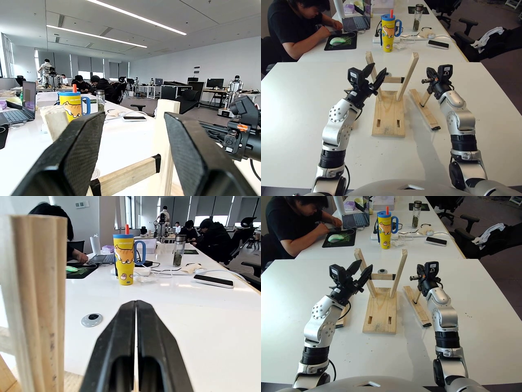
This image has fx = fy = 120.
### distance from camera to the crossbar at (126,176) in millimeters?
Around 167 millimeters

### distance from camera to pixel (158,184) in millimeters?
Around 204 millimeters

### distance from camera to pixel (40,128) in millimeters?
Around 656 millimeters

### distance from camera to pixel (10,116) in millimeters?
Around 801 millimeters

### distance from camera to pixel (74,121) in millimeters?
Around 73 millimeters

### distance from camera to pixel (181,139) in millimeters?
Around 68 millimeters

### How far is the crossbar at (126,176) to pixel (40,128) in millimeters?
Around 686 millimeters

